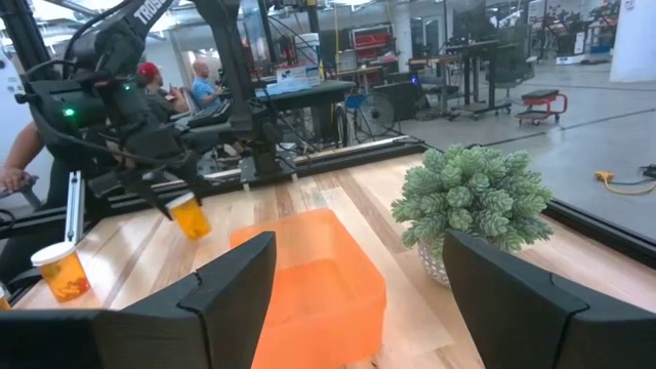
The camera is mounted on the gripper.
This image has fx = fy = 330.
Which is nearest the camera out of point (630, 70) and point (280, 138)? Point (280, 138)
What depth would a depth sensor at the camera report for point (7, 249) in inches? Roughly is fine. Around 25 in
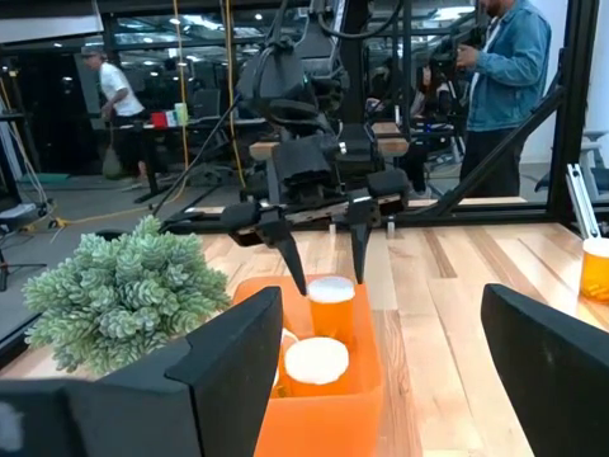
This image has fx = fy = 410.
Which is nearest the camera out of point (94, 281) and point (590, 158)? Point (94, 281)
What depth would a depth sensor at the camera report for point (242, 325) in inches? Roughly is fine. Around 3 in
